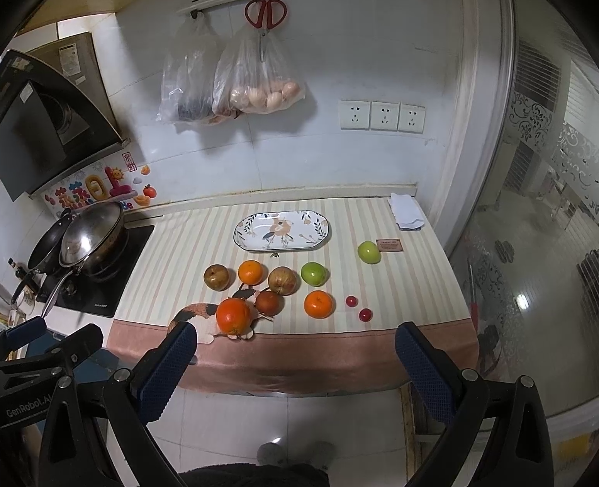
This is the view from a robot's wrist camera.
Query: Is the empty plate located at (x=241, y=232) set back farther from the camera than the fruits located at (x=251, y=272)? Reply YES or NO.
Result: YES.
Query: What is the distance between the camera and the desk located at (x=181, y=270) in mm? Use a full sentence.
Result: The range from the camera to the desk located at (x=181, y=270) is 636 mm.
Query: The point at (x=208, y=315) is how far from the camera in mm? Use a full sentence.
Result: The point at (x=208, y=315) appears at a camera distance of 531 mm.
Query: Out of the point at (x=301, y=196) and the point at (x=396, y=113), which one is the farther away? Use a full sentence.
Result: Of the point at (x=301, y=196) and the point at (x=396, y=113), the camera is farther from the point at (x=301, y=196).
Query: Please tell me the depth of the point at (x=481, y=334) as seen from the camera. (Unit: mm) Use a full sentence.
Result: The camera sees the point at (x=481, y=334) at a depth of 573 mm.
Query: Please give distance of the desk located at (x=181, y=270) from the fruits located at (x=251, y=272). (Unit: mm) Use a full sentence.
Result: The vector from the desk located at (x=181, y=270) to the fruits located at (x=251, y=272) has a length of 239 mm.
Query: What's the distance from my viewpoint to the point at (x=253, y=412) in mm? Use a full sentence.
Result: The point at (x=253, y=412) lies at roughly 962 mm from the camera.
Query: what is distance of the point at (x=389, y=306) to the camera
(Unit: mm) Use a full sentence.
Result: From the lens, the point at (x=389, y=306) is about 513 mm away.
